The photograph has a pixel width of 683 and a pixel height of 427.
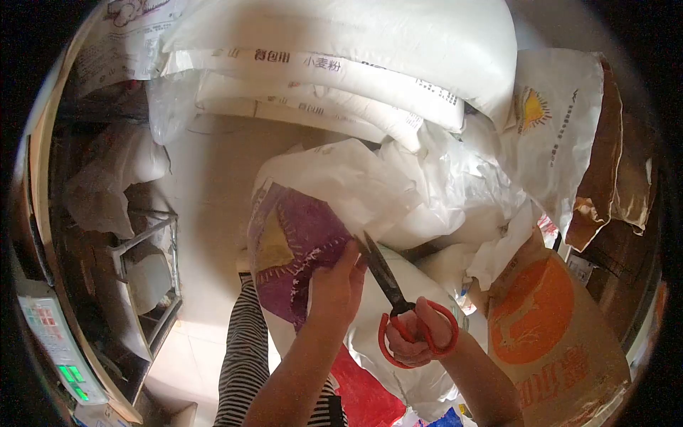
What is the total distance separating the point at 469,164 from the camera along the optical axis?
0.51m

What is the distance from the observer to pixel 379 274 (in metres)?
0.26

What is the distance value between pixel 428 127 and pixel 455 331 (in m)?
0.49

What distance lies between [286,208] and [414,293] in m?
0.33

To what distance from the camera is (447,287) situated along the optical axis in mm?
686

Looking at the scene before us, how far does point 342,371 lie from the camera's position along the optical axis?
2.259ft

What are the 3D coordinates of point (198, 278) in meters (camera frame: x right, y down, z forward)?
(-0.685, 0.220, 0.882)

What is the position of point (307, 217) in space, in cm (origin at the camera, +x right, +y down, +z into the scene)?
(-5.4, -2.5, 35.3)

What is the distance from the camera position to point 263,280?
0.38 metres

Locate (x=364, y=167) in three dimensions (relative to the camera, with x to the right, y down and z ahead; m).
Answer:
(0.034, -0.094, 0.310)

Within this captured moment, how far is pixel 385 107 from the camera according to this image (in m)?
0.48

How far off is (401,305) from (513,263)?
18.05 inches

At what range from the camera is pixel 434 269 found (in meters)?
0.76

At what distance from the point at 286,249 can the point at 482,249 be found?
0.54 meters

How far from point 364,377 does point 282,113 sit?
859mm

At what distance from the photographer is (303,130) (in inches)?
29.06

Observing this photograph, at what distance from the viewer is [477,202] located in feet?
1.80
